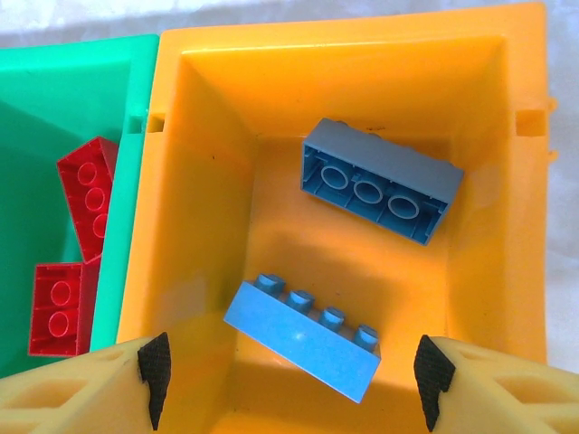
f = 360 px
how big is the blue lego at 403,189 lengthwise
6.6 centimetres
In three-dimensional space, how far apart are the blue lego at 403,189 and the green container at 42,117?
19.8 centimetres
